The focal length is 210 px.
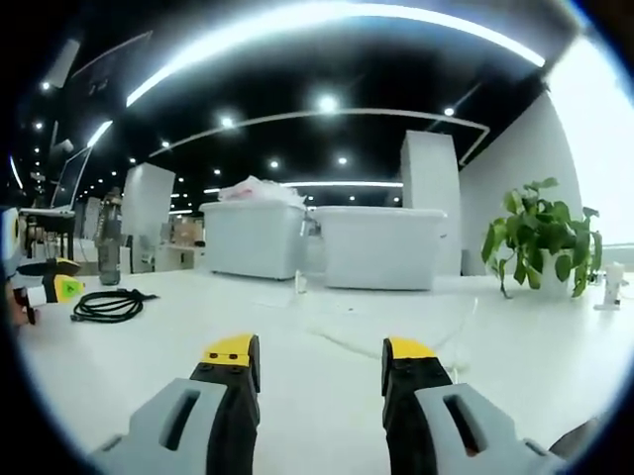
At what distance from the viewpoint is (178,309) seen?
293mm

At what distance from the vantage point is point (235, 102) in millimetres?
2477

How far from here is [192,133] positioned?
3048 millimetres

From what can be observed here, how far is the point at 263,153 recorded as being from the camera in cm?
411.0

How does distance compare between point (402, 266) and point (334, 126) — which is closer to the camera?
point (402, 266)

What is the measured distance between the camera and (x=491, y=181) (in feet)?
8.273

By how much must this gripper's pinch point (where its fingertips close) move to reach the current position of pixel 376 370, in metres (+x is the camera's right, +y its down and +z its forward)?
(0.040, 0.079, 0.051)

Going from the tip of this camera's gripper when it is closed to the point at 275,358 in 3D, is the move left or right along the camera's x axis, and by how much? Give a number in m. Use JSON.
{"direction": "left", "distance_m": 0.066}

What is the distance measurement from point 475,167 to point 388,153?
1.777m

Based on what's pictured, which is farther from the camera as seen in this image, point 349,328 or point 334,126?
point 334,126

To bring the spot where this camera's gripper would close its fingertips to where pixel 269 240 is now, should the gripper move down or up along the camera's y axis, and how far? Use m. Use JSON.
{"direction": "up", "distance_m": 0.047}

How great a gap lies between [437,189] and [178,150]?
520.2 centimetres

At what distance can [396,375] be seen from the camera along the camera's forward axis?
6.8 cm

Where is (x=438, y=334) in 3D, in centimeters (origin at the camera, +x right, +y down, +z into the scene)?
(16.6, 14.3, 25.5)

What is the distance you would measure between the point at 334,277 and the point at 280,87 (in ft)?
9.206

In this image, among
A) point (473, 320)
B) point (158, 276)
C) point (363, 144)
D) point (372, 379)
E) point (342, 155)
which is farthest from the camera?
point (342, 155)

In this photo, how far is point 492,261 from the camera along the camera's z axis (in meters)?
0.471

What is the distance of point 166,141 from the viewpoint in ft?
10.098

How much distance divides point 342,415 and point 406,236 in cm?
52.5

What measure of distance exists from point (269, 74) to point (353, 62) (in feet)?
3.481

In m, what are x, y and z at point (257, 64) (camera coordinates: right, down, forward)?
(-0.852, -2.146, 1.811)

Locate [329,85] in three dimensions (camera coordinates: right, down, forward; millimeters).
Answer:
(42, -2012, 2219)

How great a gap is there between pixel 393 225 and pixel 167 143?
15.723 feet

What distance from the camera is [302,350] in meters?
0.223

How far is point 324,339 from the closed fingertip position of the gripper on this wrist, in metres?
0.155

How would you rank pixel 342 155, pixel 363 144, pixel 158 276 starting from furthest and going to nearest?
pixel 342 155, pixel 363 144, pixel 158 276

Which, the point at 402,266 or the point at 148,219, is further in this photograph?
the point at 148,219
